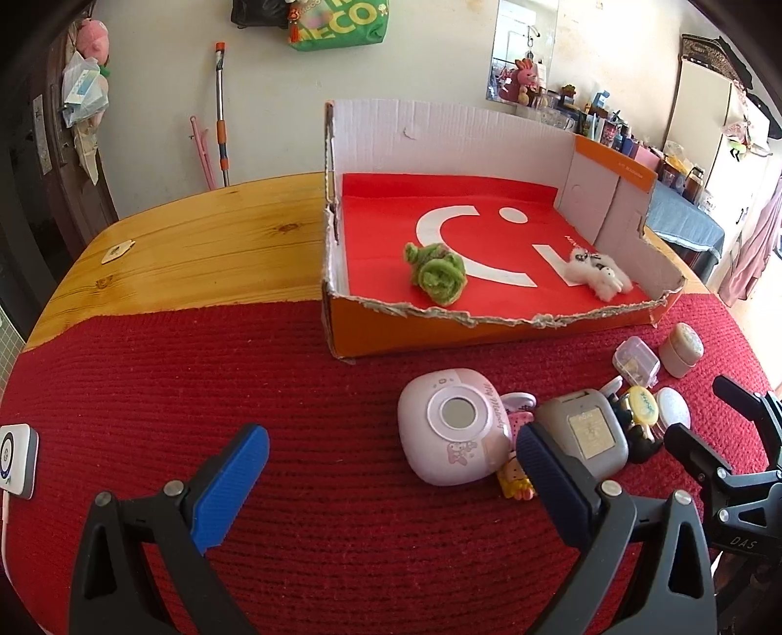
**Question:** How far does the camera sit from the cut-down cardboard box?
(A) 29.6 cm (B) 54.6 cm (C) 16.0 cm
**Answer:** (A)

**Question:** With the gripper opened to 6 cm, will the fuzzy green scrunchie fit between the fingers?
(A) No (B) Yes
**Answer:** (B)

**Question:** For this image, determine the depth of the fuzzy green scrunchie.
(A) 16.0 cm (B) 24.4 cm
**Answer:** (A)

